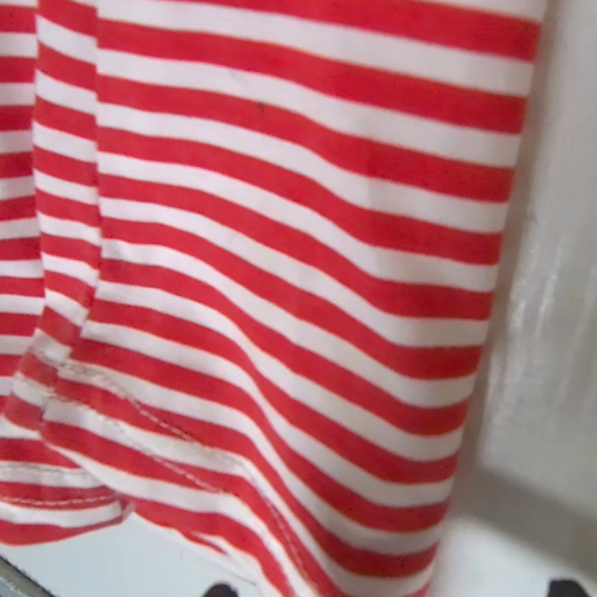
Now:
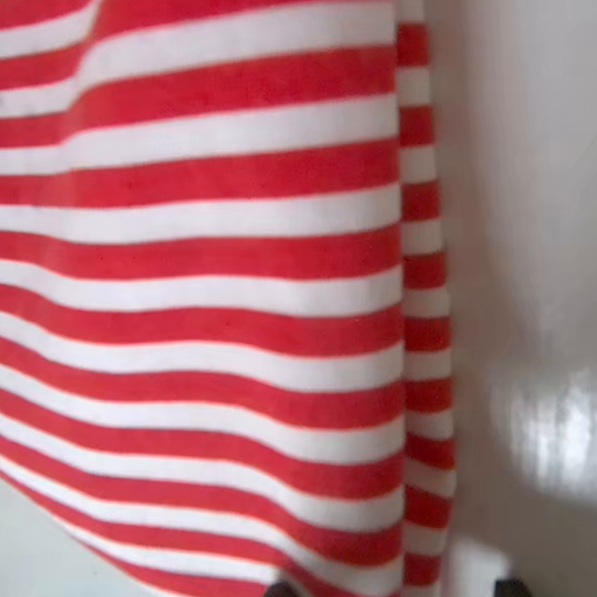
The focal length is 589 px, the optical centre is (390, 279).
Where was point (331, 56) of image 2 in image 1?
moved
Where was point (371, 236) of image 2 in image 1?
moved
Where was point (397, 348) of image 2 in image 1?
moved
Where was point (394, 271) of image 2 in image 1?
moved
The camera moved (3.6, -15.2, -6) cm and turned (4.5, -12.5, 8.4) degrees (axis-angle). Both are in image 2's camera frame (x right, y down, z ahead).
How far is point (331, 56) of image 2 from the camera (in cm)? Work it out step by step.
Match in image 1: it moved, so can't triangulate
Depth by eye ~ 6.5 cm
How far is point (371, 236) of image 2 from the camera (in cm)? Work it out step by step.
Match in image 1: it moved, so can't triangulate
Depth by eye ~ 7.5 cm
